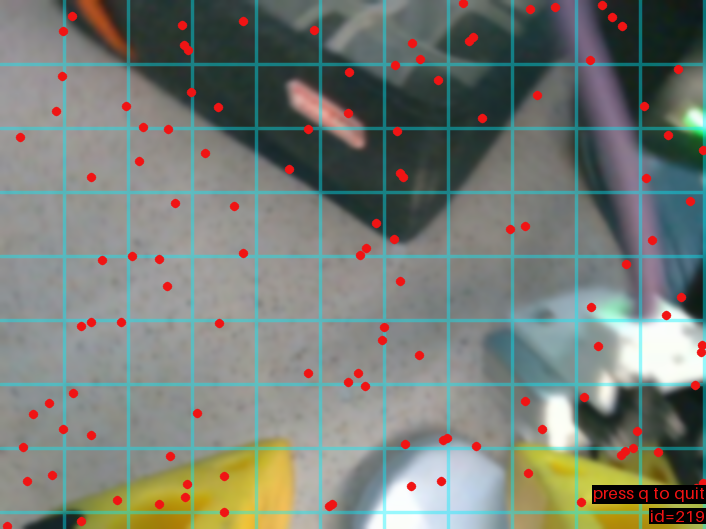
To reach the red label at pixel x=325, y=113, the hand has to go left.
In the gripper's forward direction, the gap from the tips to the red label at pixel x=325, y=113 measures 18.1 centimeters.
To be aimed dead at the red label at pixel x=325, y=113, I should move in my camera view up.
